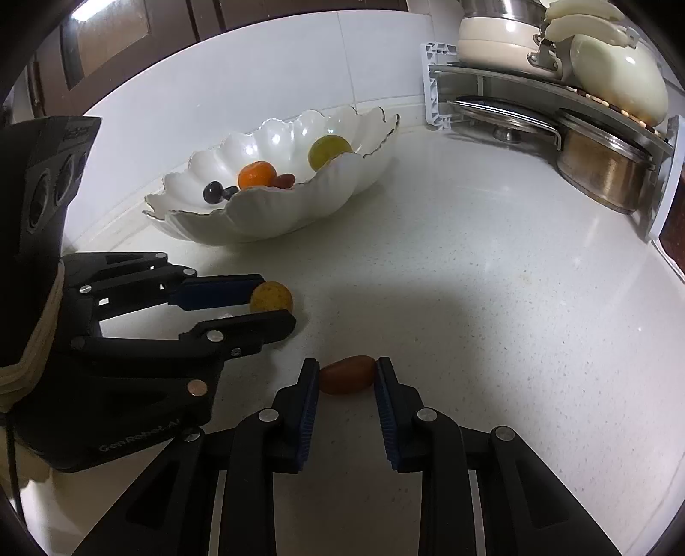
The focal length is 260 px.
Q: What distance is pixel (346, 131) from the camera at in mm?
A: 296 mm
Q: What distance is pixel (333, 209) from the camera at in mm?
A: 202 mm
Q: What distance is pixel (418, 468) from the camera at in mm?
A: 66 mm
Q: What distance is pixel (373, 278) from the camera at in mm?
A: 176 mm
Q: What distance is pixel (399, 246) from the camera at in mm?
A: 192 mm
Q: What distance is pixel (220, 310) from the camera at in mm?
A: 178 mm
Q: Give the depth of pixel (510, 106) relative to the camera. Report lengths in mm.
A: 335 mm
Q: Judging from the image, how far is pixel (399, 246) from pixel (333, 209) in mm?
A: 60 mm
